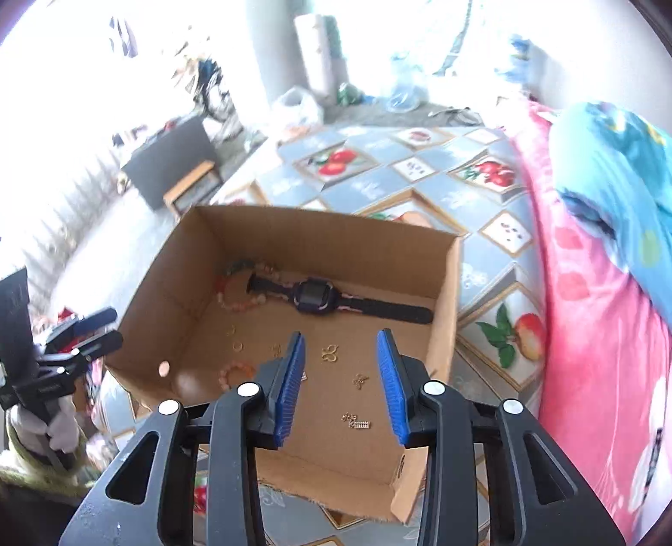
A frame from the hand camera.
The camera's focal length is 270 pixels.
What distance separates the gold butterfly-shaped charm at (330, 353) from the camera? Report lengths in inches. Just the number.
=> 10.5
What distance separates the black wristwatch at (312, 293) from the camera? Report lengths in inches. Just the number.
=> 11.6
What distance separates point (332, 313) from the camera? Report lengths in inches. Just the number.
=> 11.5
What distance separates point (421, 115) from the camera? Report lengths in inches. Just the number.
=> 59.8
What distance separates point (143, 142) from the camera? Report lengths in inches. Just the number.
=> 41.8
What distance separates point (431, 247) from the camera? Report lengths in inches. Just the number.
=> 8.7
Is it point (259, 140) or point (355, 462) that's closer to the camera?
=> point (355, 462)
